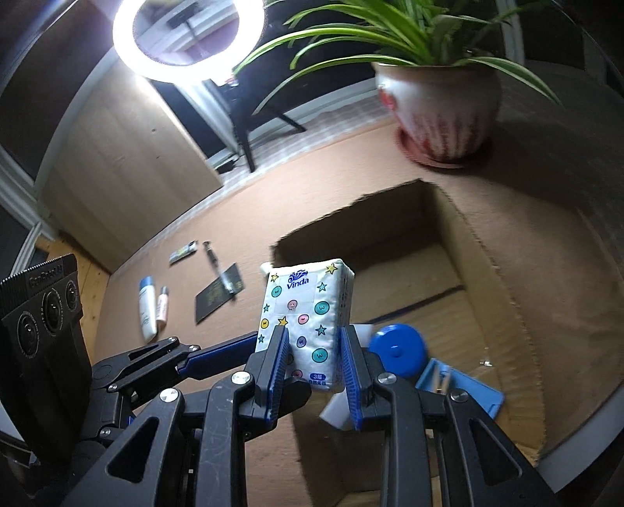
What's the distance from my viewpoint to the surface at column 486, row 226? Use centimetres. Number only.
21.2
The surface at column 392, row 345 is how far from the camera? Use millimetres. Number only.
190
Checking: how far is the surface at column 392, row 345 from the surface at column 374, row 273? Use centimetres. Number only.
7.9
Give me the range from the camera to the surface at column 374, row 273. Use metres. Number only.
0.240
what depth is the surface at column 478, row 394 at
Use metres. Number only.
0.140
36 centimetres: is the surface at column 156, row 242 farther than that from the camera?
Yes.
